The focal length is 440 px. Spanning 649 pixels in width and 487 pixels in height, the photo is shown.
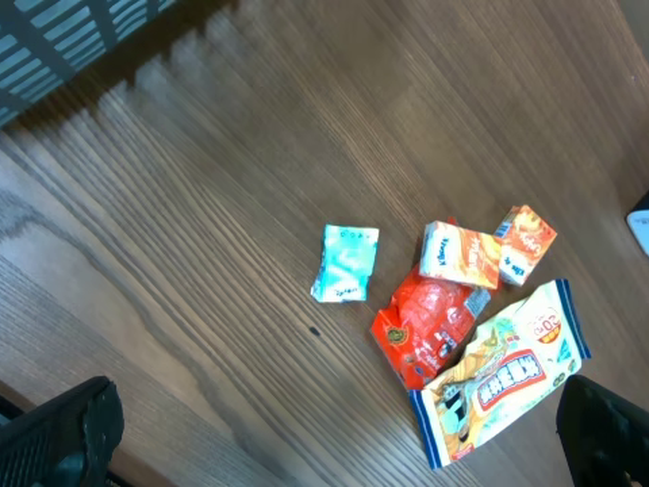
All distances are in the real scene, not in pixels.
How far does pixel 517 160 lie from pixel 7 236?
0.489 meters

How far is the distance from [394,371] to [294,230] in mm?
187

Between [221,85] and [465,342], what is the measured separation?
0.359 metres

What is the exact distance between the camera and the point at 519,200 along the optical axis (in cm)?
48.8

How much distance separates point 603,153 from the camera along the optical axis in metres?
0.515

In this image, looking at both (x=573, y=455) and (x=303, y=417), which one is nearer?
(x=573, y=455)

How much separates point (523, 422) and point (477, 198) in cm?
28.6

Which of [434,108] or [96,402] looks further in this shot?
[434,108]

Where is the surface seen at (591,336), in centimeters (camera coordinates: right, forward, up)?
(34.0, 54.2, -11.8)

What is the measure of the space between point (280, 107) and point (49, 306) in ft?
0.842

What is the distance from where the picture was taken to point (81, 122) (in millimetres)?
354

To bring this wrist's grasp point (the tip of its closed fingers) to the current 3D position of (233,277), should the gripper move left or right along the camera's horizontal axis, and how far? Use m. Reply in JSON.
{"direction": "left", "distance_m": 0.085}

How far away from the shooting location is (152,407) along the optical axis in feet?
1.300

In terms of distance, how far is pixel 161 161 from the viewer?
1.230 ft

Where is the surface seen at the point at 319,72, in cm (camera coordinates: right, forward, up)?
(-0.4, 40.6, 15.8)

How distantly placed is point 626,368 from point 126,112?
662 mm

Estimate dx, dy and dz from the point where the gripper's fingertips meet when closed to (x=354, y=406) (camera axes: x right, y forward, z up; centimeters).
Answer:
(3.0, 36.0, -13.6)

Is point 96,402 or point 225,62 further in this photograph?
point 225,62

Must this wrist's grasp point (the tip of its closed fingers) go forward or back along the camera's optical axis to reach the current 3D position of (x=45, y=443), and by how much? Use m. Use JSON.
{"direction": "back", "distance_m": 0.022}

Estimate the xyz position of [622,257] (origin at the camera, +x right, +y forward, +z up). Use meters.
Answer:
(0.381, 0.543, -0.018)

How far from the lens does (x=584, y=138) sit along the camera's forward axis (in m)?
0.505

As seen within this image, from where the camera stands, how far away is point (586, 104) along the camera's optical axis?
19.68 inches

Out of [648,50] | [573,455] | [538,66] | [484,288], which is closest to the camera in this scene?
[573,455]

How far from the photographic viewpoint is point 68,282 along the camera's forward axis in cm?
36.5

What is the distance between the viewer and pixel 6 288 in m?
0.353

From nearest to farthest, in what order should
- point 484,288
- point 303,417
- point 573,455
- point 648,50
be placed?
point 573,455, point 484,288, point 303,417, point 648,50

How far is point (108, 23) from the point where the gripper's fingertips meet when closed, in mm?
283
